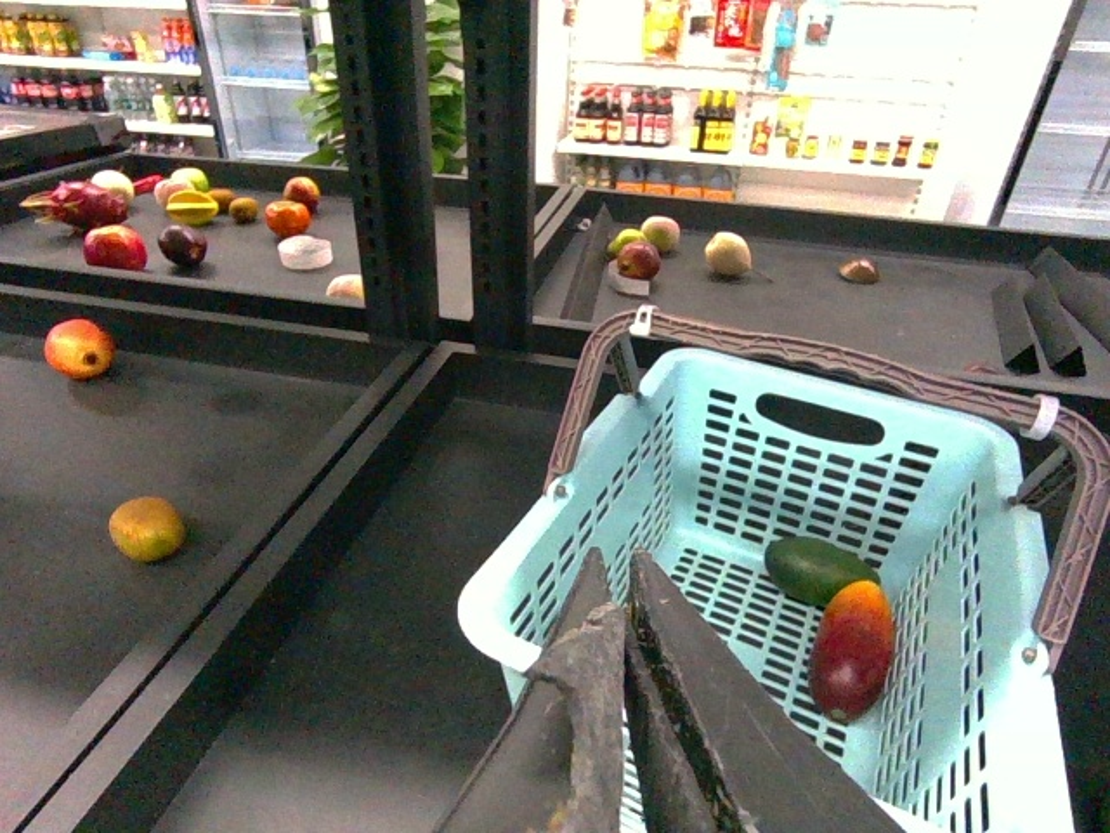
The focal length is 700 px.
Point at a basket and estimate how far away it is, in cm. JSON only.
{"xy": [972, 523], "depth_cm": 49.1}
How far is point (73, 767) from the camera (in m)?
0.421
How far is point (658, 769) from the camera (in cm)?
7.8
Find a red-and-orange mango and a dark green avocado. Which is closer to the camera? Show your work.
Red-and-orange mango: at (850, 648), depth ≈ 51.2 cm
Dark green avocado: at (819, 566), depth ≈ 59.3 cm
Depths: 51.2 < 59.3
Closer: red-and-orange mango
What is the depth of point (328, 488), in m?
0.650
